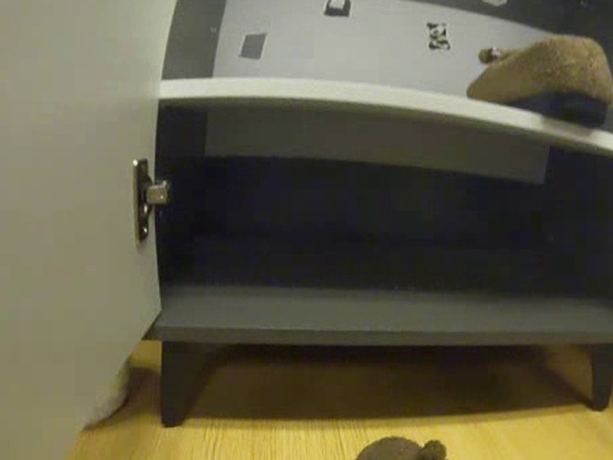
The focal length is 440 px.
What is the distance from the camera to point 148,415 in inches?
14.76

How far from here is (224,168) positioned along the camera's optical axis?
0.653 metres

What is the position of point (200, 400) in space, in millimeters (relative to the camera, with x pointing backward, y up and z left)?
(-407, -192, 116)

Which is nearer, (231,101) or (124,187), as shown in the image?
(124,187)

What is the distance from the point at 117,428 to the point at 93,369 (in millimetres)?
182

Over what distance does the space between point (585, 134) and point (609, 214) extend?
18.9 cm

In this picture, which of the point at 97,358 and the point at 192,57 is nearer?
the point at 97,358

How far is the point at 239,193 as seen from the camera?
66.9 cm

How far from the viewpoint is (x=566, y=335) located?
34.6 cm

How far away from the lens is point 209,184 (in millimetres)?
661

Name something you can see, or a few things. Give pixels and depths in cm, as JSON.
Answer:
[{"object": "open shoe cabinet", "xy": [393, 159], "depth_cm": 64.8}]

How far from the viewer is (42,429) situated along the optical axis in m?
0.160

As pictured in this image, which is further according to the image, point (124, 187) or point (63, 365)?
point (124, 187)

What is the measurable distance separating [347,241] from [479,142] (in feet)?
0.889

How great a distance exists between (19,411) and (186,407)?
0.273 metres

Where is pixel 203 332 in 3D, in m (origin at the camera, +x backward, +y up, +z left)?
(-0.337, -0.091, 0.086)

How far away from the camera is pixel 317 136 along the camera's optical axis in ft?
2.087

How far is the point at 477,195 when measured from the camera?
65.7 centimetres
